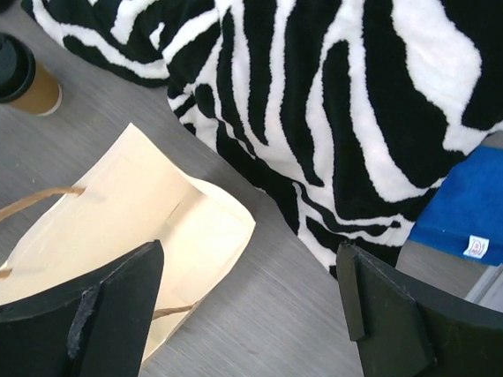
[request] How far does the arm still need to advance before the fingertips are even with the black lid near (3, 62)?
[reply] 319 millimeters.
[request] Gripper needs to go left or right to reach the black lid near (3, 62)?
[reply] Left.
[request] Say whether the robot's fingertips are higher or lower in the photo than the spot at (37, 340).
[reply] Higher.
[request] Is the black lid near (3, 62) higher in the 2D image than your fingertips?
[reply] Yes.
